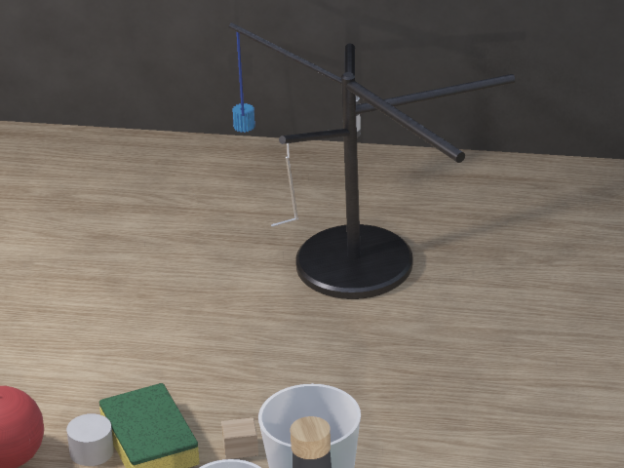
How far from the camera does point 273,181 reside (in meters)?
2.610

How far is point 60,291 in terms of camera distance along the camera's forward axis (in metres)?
2.455

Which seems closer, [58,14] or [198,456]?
[198,456]

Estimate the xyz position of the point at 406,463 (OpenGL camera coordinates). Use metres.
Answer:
(0.088, -0.214, -2.207)

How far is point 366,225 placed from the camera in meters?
2.508

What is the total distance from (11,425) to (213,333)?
28.6cm

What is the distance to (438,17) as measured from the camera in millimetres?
2559

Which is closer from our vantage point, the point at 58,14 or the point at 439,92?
the point at 439,92

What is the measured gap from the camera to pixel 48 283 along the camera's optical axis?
2467mm

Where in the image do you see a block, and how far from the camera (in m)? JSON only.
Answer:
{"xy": [240, 438], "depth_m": 2.208}

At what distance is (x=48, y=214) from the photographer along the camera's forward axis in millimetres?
2574

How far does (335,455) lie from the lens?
2.069 metres

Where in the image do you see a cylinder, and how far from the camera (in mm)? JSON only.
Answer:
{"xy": [90, 440], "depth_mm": 2206}

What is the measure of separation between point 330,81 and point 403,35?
0.105 m

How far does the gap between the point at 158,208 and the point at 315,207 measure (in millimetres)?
171

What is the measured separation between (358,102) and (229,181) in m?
0.201

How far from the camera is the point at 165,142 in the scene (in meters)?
2.685

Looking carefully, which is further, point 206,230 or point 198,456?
point 206,230

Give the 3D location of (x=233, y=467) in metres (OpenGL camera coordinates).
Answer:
(-0.068, -0.202, -2.051)
